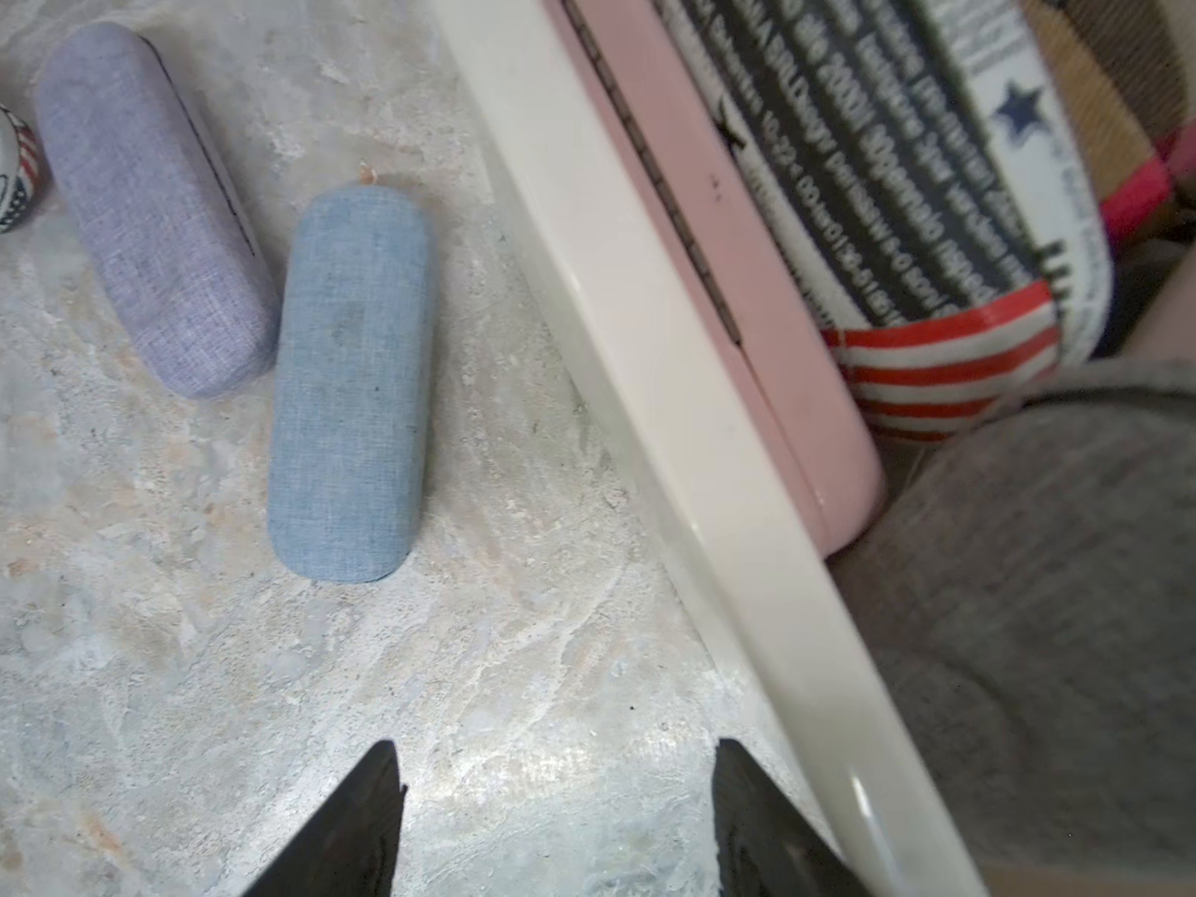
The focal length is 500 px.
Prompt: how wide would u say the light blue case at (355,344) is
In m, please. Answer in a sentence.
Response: The light blue case at (355,344) measures 0.064m across.

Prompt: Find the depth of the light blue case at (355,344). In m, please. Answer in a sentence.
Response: The camera sees the light blue case at (355,344) at a depth of 0.208m.

